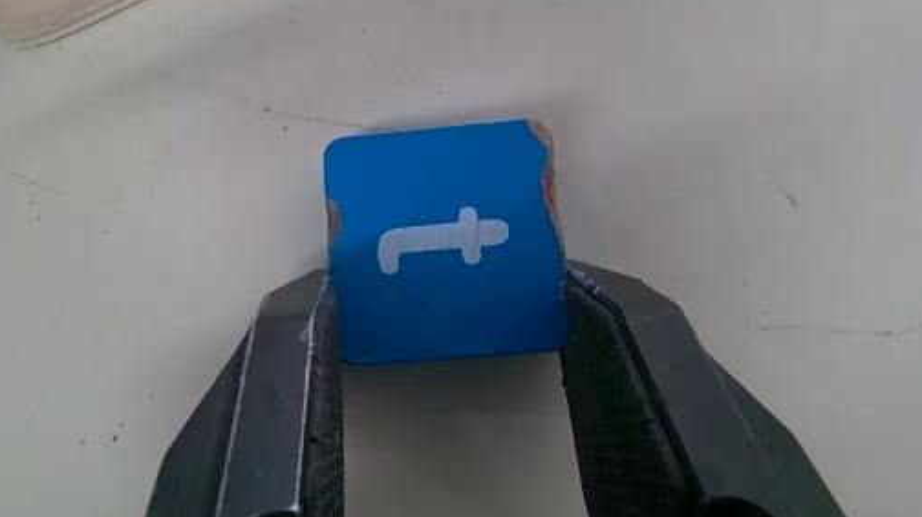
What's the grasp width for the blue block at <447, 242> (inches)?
1.2 in.

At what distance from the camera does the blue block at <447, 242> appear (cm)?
9.3 cm.

